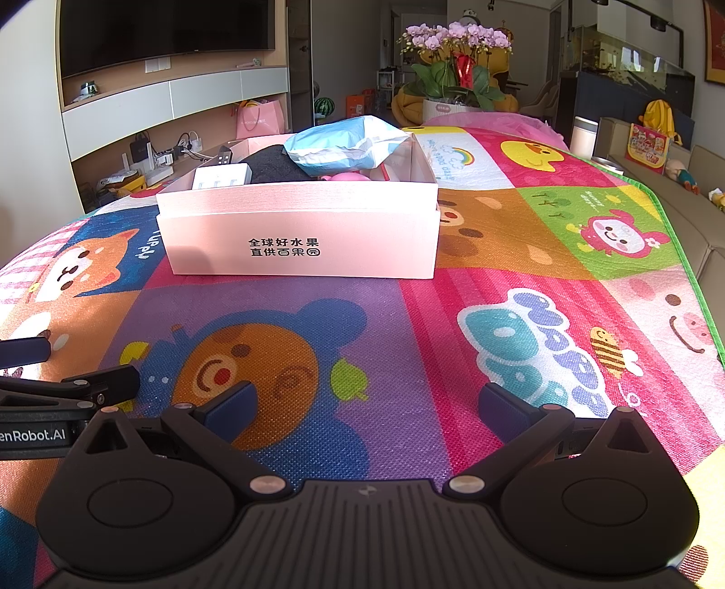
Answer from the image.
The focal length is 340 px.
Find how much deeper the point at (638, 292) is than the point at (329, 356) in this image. 67mm
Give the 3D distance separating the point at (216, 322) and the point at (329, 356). 76mm
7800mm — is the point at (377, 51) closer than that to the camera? Yes
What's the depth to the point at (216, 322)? 191mm
